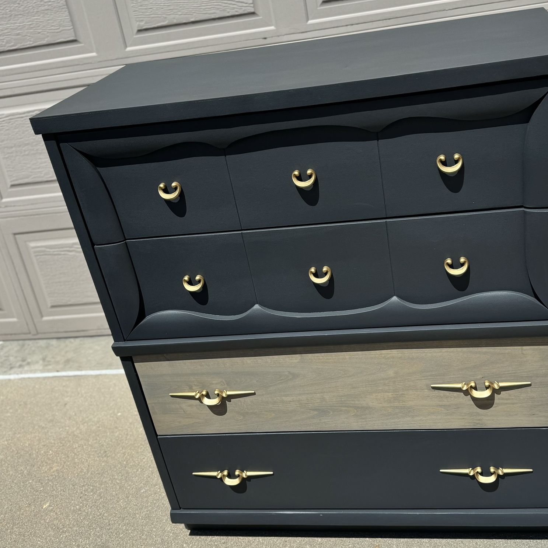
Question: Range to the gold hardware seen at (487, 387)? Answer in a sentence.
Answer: The estimated depth of the gold hardware seen at (487, 387) from the camera is 186.9 cm.

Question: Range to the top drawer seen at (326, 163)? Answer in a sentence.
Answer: The estimated depth of the top drawer seen at (326, 163) from the camera is 175.5 cm.

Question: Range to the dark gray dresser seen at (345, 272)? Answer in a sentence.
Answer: The estimated depth of the dark gray dresser seen at (345, 272) from the camera is 183.2 cm.

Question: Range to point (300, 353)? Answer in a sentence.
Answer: The estimated depth of point (300, 353) from the camera is 190.8 cm.

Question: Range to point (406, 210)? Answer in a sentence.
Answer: The estimated depth of point (406, 210) from the camera is 176.8 cm.

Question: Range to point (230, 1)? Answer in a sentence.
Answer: The estimated depth of point (230, 1) from the camera is 243.7 cm.

